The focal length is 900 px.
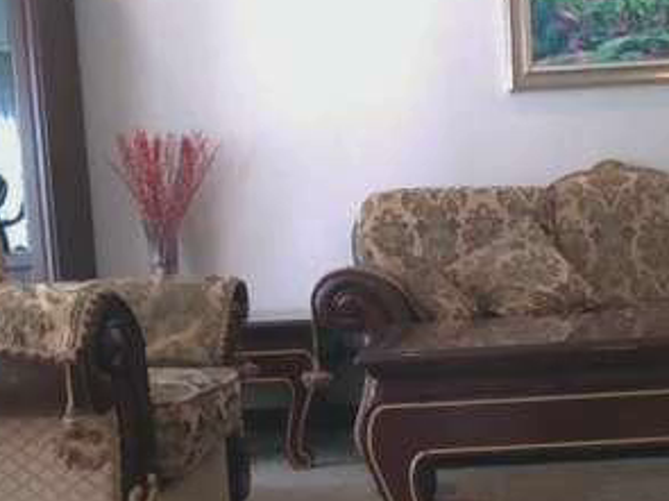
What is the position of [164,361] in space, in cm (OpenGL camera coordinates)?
(-41.7, -27.8, -223.3)

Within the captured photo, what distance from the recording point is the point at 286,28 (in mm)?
3813

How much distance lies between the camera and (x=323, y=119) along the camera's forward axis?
12.458ft

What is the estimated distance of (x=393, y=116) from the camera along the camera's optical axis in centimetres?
376.9

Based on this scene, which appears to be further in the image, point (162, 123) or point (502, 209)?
point (162, 123)

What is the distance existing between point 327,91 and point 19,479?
2.547m

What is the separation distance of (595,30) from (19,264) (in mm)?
2434

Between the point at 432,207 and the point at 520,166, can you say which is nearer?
the point at 432,207

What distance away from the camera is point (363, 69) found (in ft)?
12.407

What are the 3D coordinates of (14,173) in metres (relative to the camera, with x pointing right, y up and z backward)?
(-1.220, 0.286, -3.579)

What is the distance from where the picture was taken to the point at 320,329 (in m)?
2.916

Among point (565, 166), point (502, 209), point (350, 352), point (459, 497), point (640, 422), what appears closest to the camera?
point (640, 422)

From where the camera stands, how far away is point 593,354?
1617 millimetres

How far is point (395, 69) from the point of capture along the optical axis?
12.366 ft

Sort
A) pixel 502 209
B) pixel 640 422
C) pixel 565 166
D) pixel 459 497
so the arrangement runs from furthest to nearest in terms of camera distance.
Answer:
pixel 565 166 → pixel 502 209 → pixel 459 497 → pixel 640 422

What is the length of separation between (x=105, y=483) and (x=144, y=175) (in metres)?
2.223

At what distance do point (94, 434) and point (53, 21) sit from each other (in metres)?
2.632

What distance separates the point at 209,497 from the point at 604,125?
2.396 metres

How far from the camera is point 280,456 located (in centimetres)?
318.5

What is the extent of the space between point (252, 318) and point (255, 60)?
4.098 ft

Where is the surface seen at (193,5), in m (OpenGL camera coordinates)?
(-0.570, 0.997, -3.849)

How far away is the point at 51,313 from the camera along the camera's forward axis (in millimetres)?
1411

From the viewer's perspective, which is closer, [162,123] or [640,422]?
[640,422]
